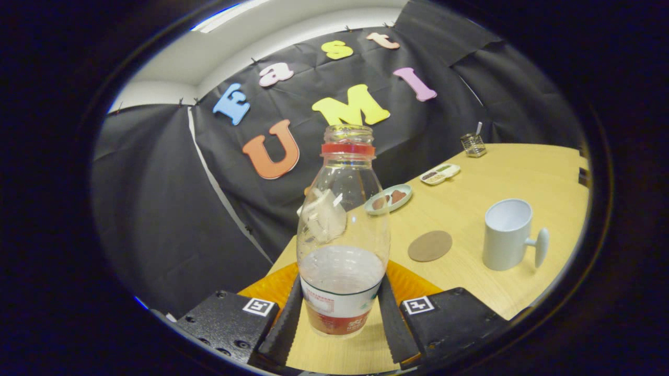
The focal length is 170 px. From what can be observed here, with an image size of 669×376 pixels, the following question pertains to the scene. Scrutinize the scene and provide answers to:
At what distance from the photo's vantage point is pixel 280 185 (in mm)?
889

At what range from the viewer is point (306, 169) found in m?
0.868

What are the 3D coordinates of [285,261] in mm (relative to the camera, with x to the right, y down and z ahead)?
(-190, 273, 544)

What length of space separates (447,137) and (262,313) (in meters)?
1.082

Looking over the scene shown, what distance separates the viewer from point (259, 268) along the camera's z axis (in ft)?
2.749

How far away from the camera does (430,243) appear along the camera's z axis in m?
0.307

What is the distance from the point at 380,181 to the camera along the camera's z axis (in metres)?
0.850

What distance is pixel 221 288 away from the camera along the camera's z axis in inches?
23.00

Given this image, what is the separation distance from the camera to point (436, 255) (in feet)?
0.875

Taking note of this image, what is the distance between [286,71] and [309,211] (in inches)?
47.62

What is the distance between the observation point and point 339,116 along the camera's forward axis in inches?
32.50

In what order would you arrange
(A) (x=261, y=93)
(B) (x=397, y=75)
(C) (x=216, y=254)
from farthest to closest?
1. (A) (x=261, y=93)
2. (B) (x=397, y=75)
3. (C) (x=216, y=254)

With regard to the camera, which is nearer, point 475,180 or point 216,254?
point 475,180

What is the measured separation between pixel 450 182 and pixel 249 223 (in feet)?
3.555

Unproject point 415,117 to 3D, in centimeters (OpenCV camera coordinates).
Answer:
(41.9, -48.8, 78.1)

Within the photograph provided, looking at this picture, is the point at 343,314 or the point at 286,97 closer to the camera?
the point at 343,314

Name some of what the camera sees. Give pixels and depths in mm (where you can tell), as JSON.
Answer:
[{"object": "small tray", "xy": [440, 174], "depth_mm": 637}, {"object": "wire holder", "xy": [473, 144]}, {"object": "green plate", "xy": [388, 199]}, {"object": "bottle", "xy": [343, 230], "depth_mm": 86}, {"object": "light wooden table", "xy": [502, 177]}]

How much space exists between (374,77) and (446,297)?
113.0 centimetres
